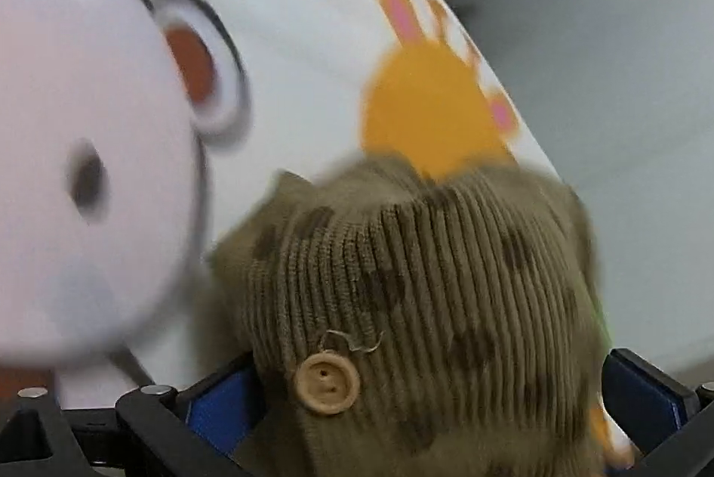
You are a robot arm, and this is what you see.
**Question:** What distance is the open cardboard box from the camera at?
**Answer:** Not in frame.

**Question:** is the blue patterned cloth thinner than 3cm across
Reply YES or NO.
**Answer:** Blue patterned cloth not visible.

